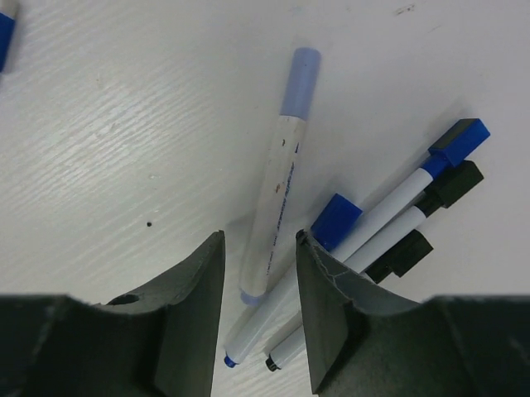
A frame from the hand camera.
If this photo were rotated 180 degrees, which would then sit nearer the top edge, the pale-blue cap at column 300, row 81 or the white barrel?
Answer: the white barrel
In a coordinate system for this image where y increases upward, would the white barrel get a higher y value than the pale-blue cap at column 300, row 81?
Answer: no
